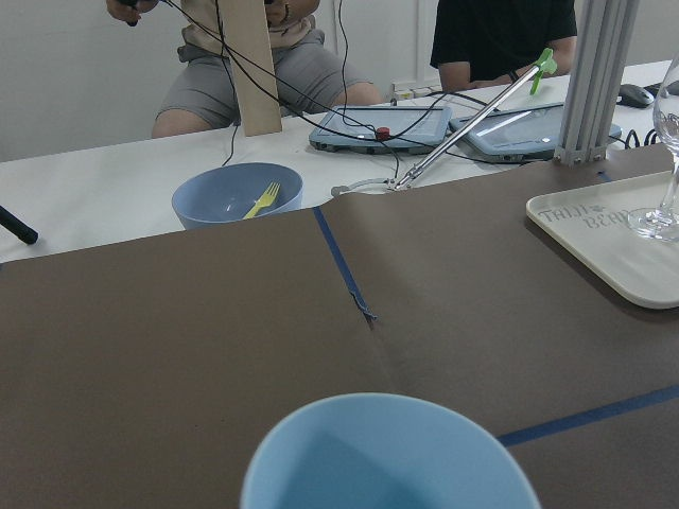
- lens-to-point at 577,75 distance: 64.6 cm
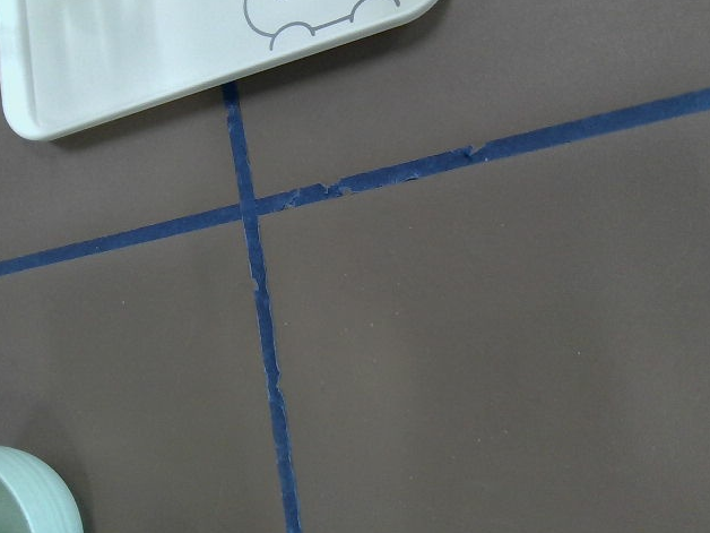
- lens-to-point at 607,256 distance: 24.9 cm
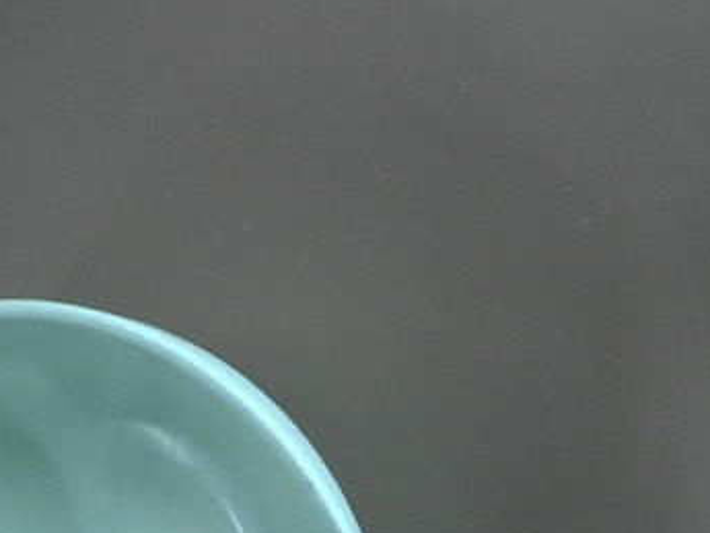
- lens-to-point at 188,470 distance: 21.6 cm
